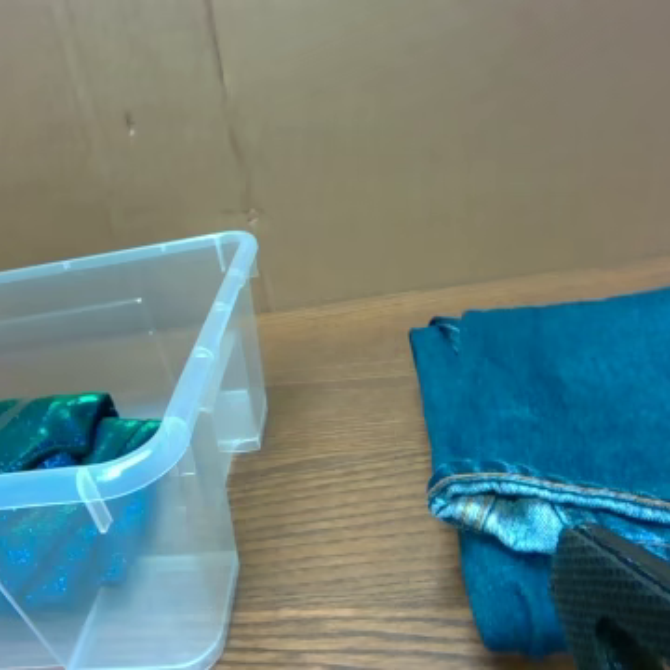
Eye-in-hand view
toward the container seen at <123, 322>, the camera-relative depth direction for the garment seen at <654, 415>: farther
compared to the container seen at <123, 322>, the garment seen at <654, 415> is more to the right in this shot.
